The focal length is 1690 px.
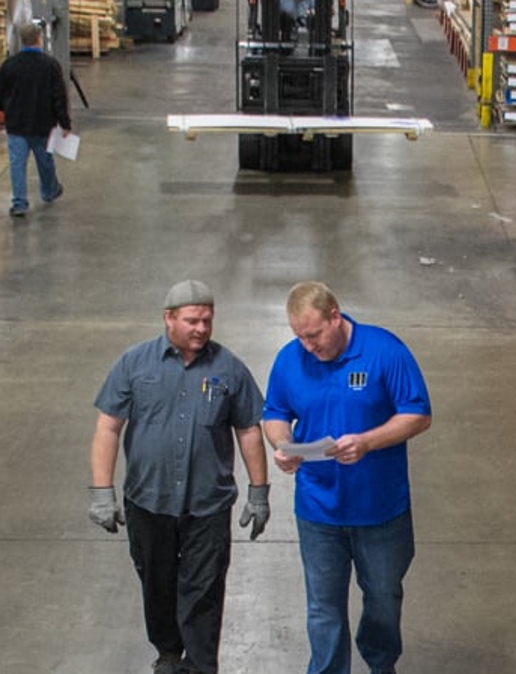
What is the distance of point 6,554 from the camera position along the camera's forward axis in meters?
8.80

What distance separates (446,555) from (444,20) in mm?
22065

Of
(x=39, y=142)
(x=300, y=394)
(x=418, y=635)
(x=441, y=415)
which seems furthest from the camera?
(x=39, y=142)

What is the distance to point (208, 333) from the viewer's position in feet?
22.1

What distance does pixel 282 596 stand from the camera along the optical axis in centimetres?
831

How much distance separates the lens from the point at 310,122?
17.6 meters

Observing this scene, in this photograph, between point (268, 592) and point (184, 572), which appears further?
point (268, 592)

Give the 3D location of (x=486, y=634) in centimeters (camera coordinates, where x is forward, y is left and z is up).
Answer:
(791, -107, -139)

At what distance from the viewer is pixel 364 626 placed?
713cm

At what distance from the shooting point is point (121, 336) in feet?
41.4

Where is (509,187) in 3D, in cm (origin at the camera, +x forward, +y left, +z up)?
(1780, -264, 157)

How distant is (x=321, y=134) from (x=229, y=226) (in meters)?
2.32

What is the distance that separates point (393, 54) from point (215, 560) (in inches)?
840

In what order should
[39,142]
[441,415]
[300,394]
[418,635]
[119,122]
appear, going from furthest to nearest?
[119,122]
[39,142]
[441,415]
[418,635]
[300,394]

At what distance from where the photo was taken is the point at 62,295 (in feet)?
45.0

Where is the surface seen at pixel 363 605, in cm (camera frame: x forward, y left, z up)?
(742, -46, -118)

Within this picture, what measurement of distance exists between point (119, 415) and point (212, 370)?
16.7 inches

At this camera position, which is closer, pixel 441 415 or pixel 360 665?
pixel 360 665

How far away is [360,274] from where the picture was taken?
47.4 feet

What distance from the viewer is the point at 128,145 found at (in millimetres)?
19633

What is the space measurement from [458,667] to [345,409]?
1.64 meters

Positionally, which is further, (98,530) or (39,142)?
(39,142)

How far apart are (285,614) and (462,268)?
7.05m
